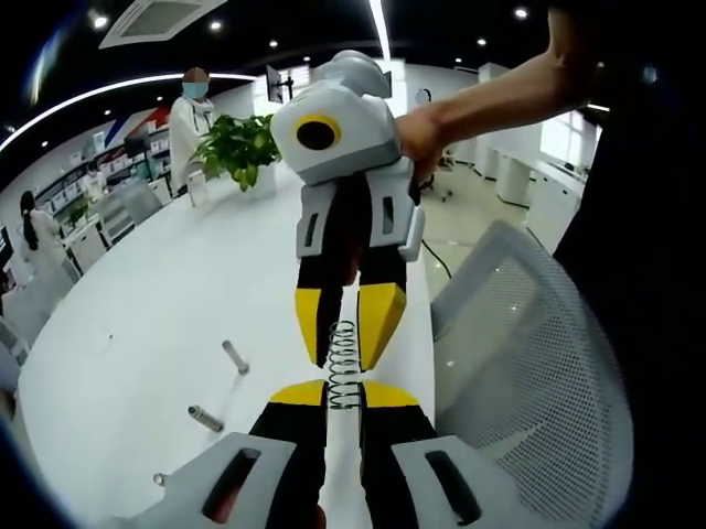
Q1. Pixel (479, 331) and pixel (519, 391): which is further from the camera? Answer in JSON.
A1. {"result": "pixel (479, 331)"}

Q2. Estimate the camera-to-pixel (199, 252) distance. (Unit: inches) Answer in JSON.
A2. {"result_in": 19.6}

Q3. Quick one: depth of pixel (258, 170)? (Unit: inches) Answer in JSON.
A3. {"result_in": 26.2}

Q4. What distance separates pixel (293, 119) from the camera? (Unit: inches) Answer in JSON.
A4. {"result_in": 4.3}

